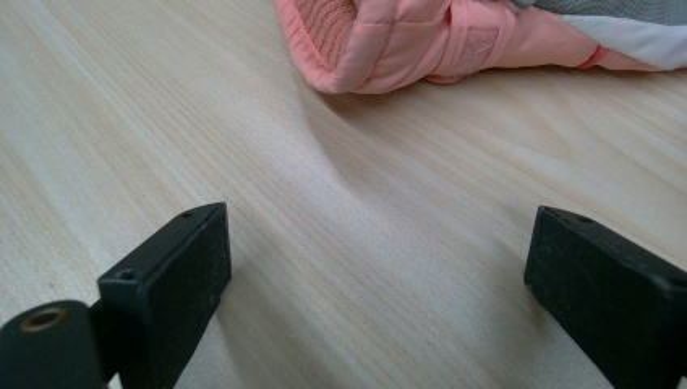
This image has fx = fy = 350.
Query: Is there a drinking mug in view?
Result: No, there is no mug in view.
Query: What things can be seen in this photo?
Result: Black gripper fingers, a pink and grey fabric item, a wood-grain surface
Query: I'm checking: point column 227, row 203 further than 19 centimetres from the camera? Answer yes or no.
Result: no
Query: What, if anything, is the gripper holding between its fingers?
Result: Nothing
